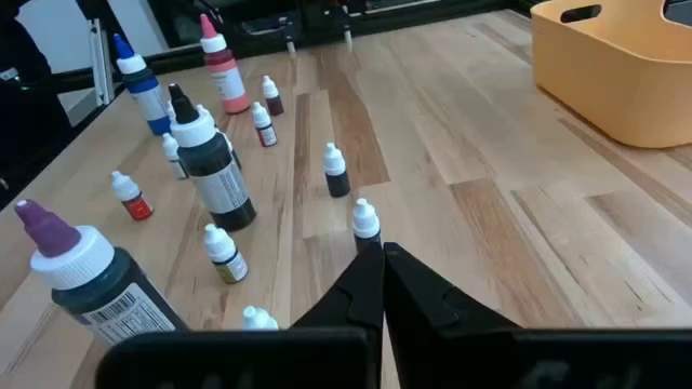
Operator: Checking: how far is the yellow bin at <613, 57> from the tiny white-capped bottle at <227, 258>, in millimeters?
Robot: Approximately 323mm.
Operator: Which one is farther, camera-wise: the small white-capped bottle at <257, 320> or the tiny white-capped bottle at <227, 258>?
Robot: The tiny white-capped bottle is further.
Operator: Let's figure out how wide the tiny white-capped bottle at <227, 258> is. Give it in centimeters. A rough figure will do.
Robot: Just about 2cm.
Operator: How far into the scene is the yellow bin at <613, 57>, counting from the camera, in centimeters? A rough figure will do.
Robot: The depth is 27cm.
